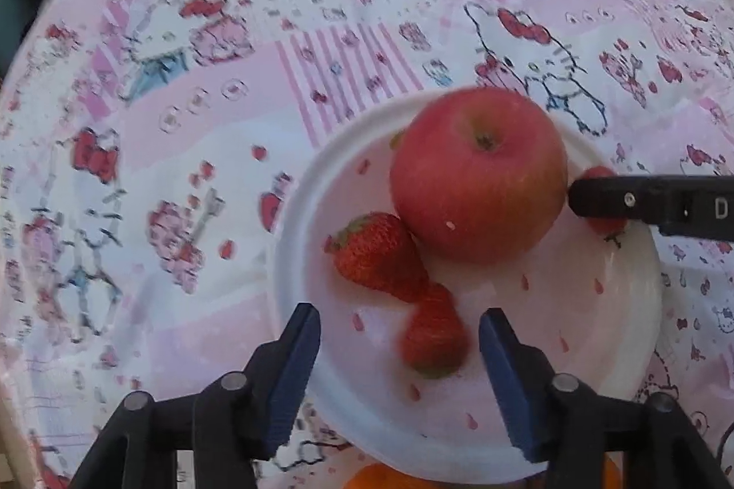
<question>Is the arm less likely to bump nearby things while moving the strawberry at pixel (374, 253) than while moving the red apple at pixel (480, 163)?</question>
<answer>Yes.</answer>
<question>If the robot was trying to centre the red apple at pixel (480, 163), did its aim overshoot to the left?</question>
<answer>Yes.</answer>
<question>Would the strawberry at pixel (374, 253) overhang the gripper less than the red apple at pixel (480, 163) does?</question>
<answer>Yes.</answer>
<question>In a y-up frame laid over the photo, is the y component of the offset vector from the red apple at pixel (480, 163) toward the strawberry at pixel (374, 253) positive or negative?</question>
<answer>Negative.</answer>
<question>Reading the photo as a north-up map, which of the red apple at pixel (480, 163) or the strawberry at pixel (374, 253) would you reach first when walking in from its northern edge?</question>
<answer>The red apple.</answer>
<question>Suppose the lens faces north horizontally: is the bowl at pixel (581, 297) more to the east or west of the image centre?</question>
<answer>East.</answer>
